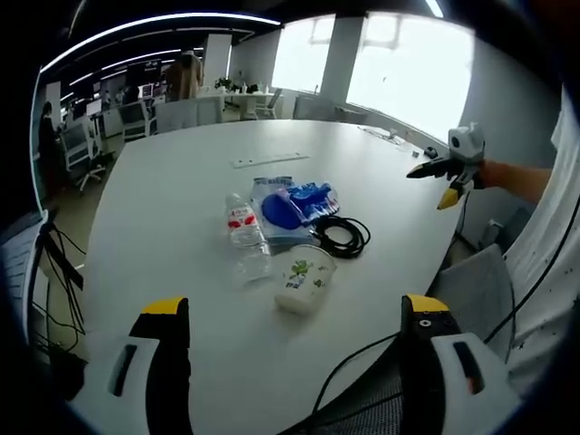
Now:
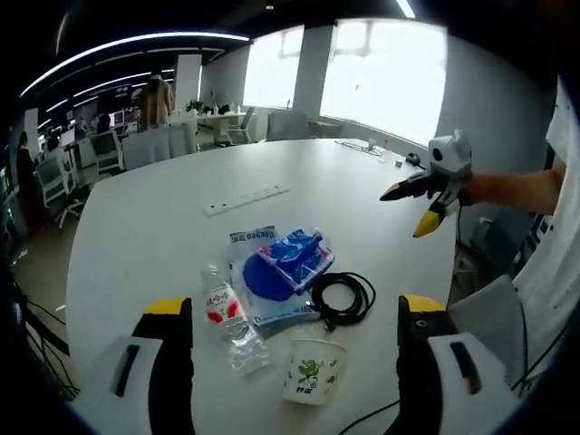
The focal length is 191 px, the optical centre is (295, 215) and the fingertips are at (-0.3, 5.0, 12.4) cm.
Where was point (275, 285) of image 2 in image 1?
[286, 217]
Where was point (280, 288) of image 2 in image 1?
[290, 219]
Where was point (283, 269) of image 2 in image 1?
[294, 203]
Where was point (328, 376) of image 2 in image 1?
[316, 278]
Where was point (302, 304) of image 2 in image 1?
[306, 234]
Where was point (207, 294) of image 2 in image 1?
[230, 209]
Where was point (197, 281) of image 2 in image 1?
[221, 209]
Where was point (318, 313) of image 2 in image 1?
[319, 241]
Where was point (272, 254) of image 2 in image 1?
[287, 192]
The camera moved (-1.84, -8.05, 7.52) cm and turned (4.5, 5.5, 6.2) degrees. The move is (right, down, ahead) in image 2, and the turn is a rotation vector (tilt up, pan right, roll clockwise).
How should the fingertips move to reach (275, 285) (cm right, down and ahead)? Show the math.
Match in image 1: (286, 217)
Lens distortion: too large to triangulate
Estimated depth: about 30.1 cm
Right of the camera: about -3.4 cm
Down from the camera: about 11.6 cm
Offset = (right, down, depth) - fingertips = (-3.4, 11.6, 30.1) - (-0.3, 5.0, 12.4) = (-3.1, 6.6, 17.7) cm
If I closed now, would that point be between the fingertips? no
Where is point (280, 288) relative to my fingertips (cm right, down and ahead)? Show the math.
Match in image 1: (290, 219)
Lens distortion: too large to triangulate
Estimated depth: about 29.8 cm
Right of the camera: about -2.4 cm
Down from the camera: about 12.0 cm
Offset = (right, down, depth) - fingertips = (-2.4, 12.0, 29.8) - (-0.3, 5.0, 12.4) = (-2.1, 7.0, 17.4) cm
If I closed now, would that point be between the fingertips? no
